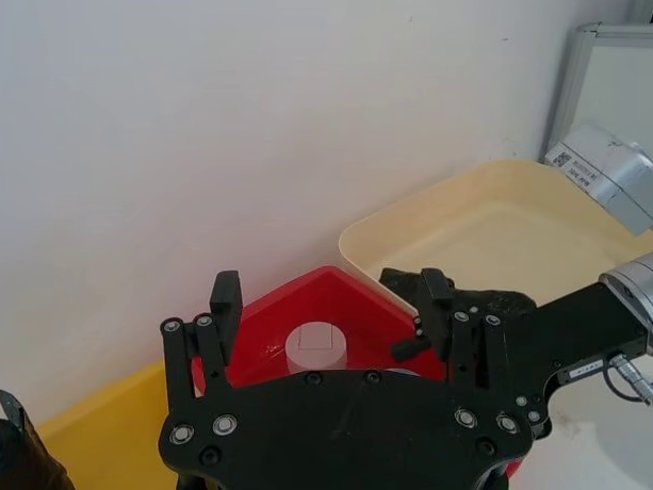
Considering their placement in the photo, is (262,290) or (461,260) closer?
(262,290)

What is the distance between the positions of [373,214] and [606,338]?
32.5cm

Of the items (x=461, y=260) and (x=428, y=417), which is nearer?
(x=428, y=417)

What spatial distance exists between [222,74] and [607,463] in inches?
17.84

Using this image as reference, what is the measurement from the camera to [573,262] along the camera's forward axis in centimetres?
56.1

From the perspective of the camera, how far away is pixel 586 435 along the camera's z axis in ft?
1.197

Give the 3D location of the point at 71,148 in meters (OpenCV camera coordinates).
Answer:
(-0.178, -0.067, 0.290)

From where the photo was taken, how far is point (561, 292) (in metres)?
0.520

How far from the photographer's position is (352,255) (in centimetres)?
51.4

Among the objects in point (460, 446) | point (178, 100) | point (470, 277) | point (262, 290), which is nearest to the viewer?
point (460, 446)

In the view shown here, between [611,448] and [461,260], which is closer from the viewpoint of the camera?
[611,448]

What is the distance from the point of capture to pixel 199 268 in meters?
0.400

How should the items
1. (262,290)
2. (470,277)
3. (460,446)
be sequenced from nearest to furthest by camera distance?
(460,446) → (262,290) → (470,277)

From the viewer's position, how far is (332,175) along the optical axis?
0.475m

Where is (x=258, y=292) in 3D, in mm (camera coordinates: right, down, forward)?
(-75, 52, 464)

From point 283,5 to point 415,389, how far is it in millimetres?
348

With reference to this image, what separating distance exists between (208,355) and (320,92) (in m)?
0.336

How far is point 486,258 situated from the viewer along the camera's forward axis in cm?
58.6

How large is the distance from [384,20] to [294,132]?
0.154 metres

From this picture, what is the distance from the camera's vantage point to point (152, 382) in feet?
1.105

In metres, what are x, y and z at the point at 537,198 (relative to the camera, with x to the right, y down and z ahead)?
(0.322, -0.071, 0.637)

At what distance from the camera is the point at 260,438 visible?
0.337 ft

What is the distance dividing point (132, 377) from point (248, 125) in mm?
234
